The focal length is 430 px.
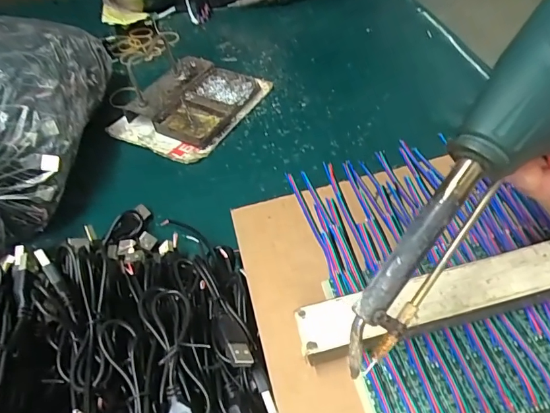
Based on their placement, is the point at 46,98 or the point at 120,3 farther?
the point at 120,3

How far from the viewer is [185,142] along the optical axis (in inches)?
16.89

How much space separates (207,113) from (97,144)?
0.120 metres

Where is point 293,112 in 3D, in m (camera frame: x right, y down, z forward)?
(0.019, -0.100, 0.455)

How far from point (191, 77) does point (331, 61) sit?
0.552 feet

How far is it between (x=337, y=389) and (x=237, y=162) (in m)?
0.238

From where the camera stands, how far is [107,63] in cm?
48.4

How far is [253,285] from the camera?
28.0 centimetres

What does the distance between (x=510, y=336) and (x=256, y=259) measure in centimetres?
15.8

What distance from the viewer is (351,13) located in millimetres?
578

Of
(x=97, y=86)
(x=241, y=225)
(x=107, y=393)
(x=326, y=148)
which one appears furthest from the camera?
(x=97, y=86)

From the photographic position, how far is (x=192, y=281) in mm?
287

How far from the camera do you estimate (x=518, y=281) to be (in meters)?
0.236

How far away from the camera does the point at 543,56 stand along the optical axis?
179 millimetres

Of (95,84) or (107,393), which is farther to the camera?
(95,84)

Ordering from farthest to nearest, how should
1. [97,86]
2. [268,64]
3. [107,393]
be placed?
[268,64]
[97,86]
[107,393]

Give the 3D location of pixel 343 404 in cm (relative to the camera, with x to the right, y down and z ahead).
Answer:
(3.6, 10.5, 22.6)

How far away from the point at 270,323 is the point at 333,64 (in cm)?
35.0

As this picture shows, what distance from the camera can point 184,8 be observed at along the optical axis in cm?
63.2

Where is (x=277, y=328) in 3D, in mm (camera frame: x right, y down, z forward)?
(2, 73, 256)

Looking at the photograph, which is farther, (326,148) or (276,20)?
(276,20)

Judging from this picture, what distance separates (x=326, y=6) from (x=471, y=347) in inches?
20.12

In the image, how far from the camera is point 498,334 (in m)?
0.239
